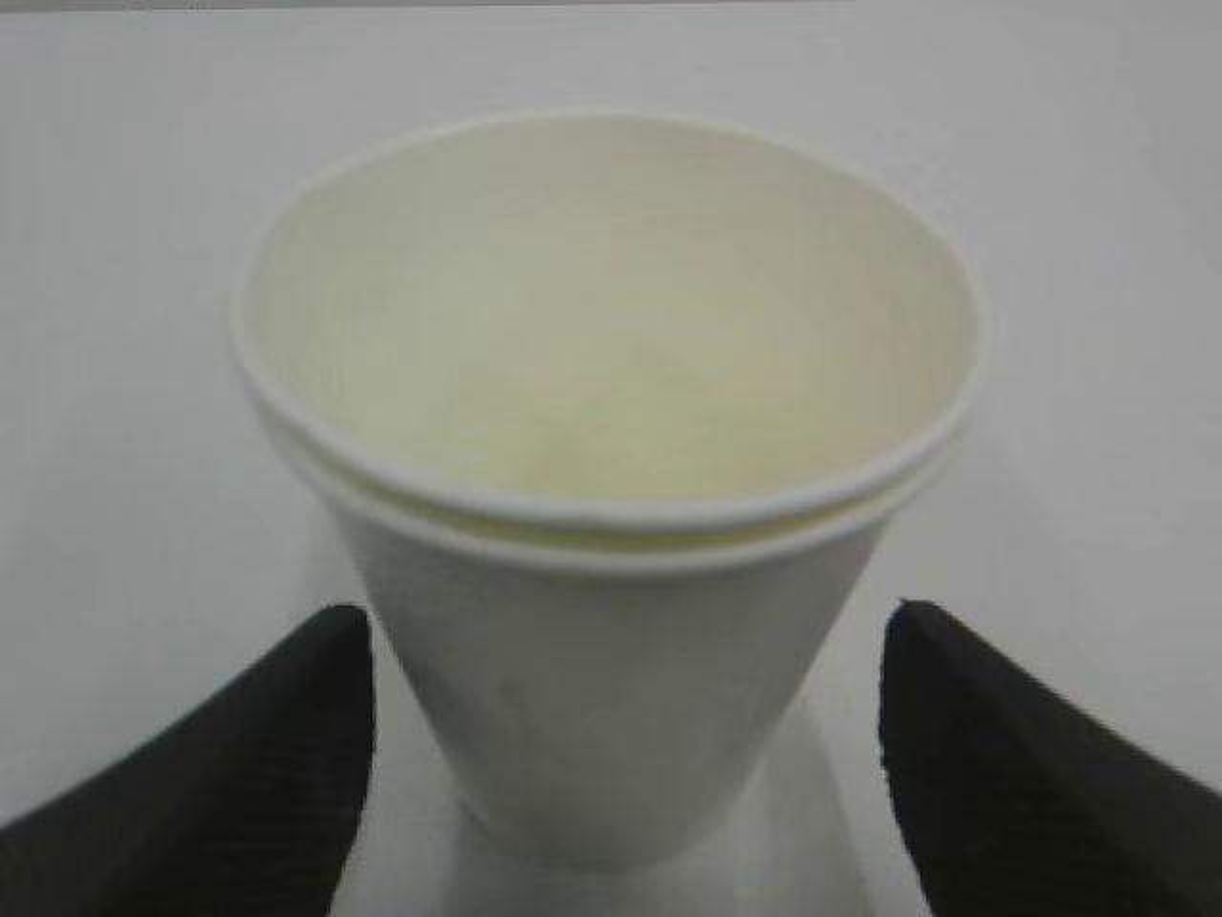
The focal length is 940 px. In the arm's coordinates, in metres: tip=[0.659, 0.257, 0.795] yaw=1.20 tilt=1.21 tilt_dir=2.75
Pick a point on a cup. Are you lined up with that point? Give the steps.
Cup: at (613, 381)
Spot straight below the gripper: (613, 817)
Gap right in the image: about -0.003 m
Gap up in the image: about 0.044 m
Image right, in the arm's axes = (cos(yaw), sin(yaw)) = (cos(1.20), sin(1.20)) = (0.362, 0.932)
Image up, in the arm's axes = (-sin(yaw), cos(yaw)) = (-0.932, 0.362)
Move = gap right * image right + gap up * image up = -0.003 * (0.362, 0.932) + 0.044 * (-0.932, 0.362) = (-0.042, 0.013) m
New position = tip + move = (0.659, 0.257) + (-0.042, 0.013) = (0.617, 0.270) m
Length of the move = sqrt((-0.042)^2 + 0.013^2) = 0.044 m
Lined up (within 0.02 m)? 0.044 >= 0.02, so no
